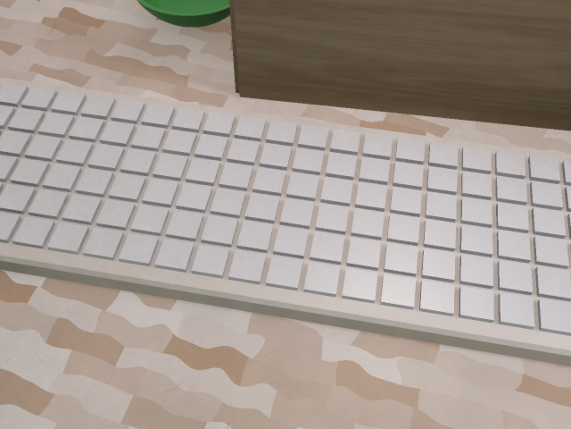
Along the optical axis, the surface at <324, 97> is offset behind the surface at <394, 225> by 7.2 centimetres.
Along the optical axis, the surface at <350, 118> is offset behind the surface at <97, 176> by 5.3 centimetres.
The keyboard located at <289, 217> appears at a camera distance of 33.6 centimetres.
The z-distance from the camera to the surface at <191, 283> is 31.5 centimetres.
